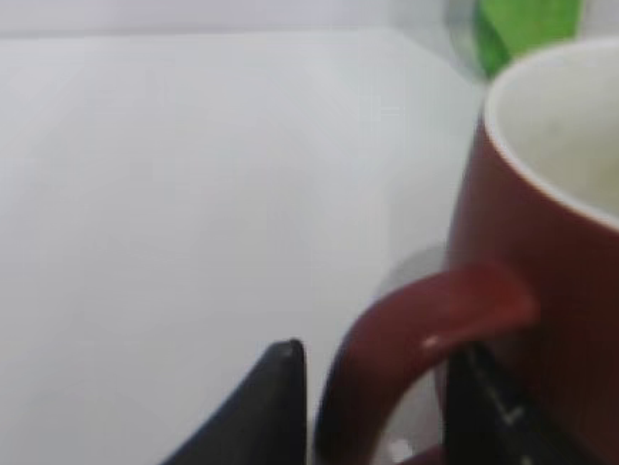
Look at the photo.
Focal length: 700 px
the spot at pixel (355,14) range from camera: 38.4 cm.
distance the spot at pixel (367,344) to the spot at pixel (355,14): 30.5 cm.
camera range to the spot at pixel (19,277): 22.7 cm.
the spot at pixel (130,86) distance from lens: 33.8 cm.
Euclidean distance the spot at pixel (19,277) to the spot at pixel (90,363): 5.0 cm.
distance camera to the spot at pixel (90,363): 19.5 cm.
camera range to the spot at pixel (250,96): 32.5 cm.
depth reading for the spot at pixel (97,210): 25.6 cm.
